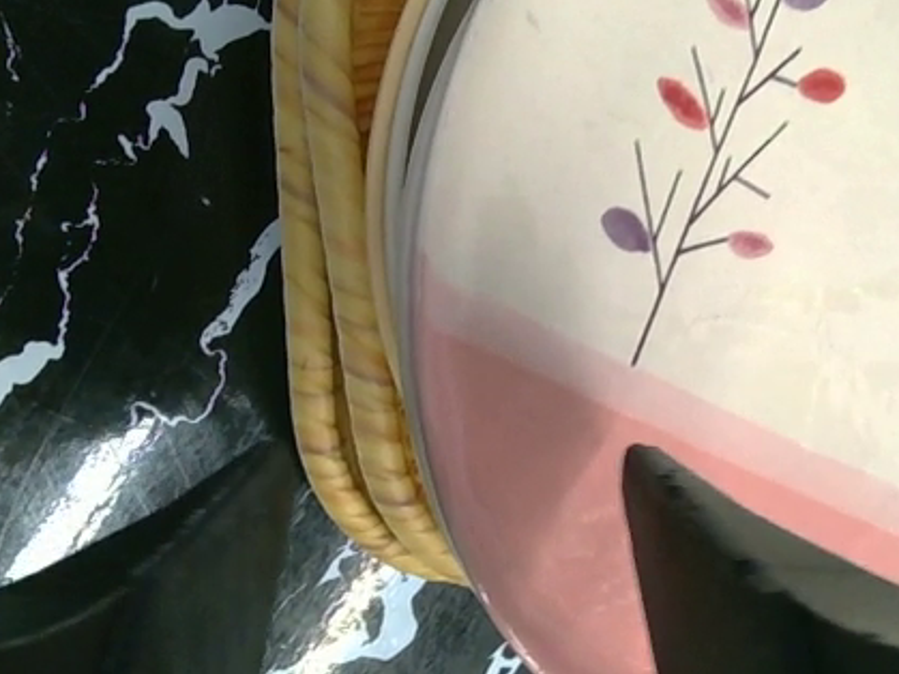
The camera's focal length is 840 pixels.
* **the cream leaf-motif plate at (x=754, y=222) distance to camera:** 17.3 centimetres
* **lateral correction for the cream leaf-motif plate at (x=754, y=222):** right
